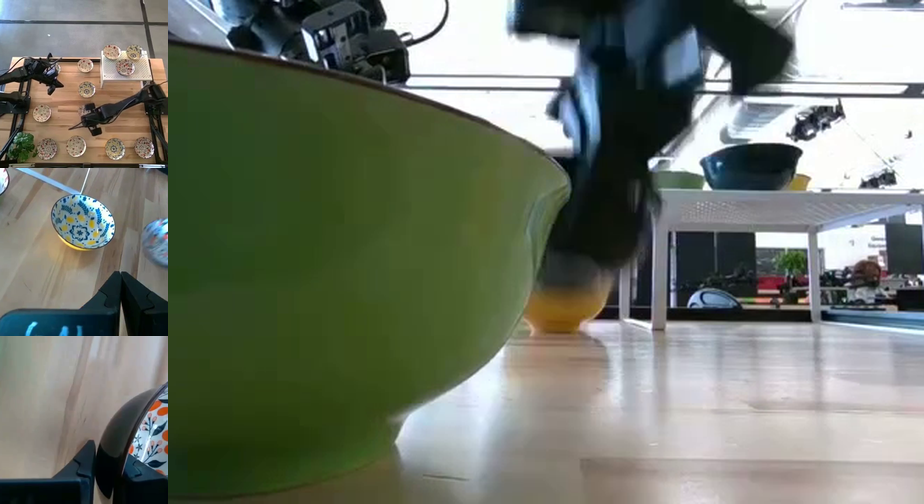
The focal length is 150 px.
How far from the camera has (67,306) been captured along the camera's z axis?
0.858 feet

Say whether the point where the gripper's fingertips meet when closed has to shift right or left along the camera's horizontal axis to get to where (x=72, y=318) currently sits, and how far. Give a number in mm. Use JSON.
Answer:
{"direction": "left", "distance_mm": 31}

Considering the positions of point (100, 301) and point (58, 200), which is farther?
point (58, 200)

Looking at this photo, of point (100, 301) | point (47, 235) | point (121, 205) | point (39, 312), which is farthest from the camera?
point (121, 205)

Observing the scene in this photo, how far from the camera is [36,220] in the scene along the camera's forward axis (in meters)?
0.322

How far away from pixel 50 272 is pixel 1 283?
2.90 inches

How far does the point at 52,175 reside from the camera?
388 mm

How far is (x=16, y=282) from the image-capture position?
0.859 ft

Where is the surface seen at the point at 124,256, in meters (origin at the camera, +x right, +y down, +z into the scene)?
(0.092, 0.010, 0.336)

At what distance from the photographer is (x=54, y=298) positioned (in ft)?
0.864

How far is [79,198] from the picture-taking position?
0.309 metres

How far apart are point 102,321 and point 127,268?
0.304 meters

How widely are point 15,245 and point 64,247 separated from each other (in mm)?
85

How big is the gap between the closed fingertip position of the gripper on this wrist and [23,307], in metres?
0.196

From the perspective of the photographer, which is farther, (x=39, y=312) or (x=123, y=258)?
(x=123, y=258)

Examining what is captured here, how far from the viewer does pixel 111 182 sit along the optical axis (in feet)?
1.447

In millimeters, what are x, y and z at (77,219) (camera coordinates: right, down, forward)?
(-13, -70, 330)

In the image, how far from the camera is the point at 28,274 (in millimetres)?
271

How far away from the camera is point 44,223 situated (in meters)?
0.323

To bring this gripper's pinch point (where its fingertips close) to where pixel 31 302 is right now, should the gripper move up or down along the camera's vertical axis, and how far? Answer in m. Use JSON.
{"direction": "down", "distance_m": 0.059}

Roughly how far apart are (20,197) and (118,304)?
0.339 metres

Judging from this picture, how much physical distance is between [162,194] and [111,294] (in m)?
0.542

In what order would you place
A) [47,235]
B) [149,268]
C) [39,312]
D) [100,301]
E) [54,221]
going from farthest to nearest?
[149,268] > [47,235] > [54,221] > [100,301] > [39,312]

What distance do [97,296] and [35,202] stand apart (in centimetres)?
31.8

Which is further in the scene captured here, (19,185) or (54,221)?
(19,185)

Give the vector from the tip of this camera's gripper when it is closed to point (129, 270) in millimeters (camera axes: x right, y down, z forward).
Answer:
(71, 21, 217)

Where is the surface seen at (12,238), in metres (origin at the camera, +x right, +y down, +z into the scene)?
(-0.125, -0.025, 0.294)
